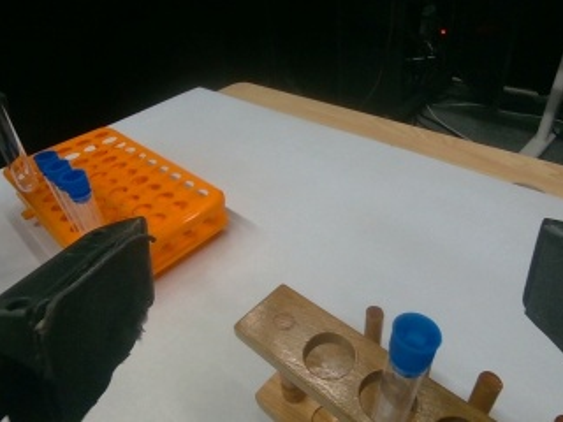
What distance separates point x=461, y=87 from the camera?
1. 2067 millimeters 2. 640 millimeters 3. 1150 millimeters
1

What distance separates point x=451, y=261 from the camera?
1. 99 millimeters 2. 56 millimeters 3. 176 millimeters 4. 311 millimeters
4

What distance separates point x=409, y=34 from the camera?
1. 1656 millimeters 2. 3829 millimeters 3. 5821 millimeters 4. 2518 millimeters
1

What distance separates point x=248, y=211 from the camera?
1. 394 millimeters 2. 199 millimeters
1

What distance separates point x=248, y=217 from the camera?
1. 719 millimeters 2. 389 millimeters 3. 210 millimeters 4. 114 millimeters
2

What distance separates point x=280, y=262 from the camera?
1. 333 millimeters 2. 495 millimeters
1

